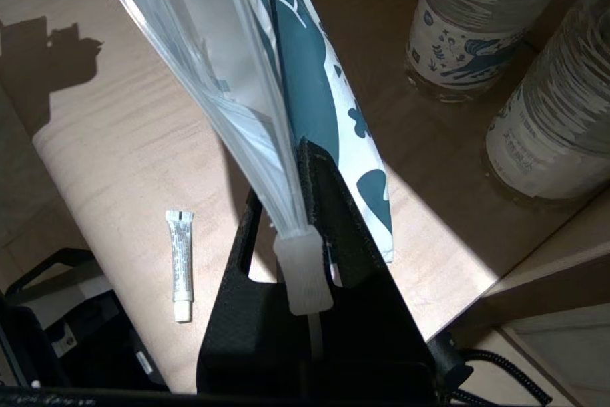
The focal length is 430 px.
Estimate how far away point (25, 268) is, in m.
1.150
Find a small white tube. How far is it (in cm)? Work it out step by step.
Pixel: (179, 262)
Edges: (179, 210), (180, 323)
Size in the image = √((180 - 179)² + (323 - 210)²) = 113 px
Actual size ≈ 7.5 cm
Distance = focal length × actual size / size in the image = 430 × 7.5 / 113 = 28.5 cm
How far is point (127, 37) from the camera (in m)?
0.380
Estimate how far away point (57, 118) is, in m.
0.357
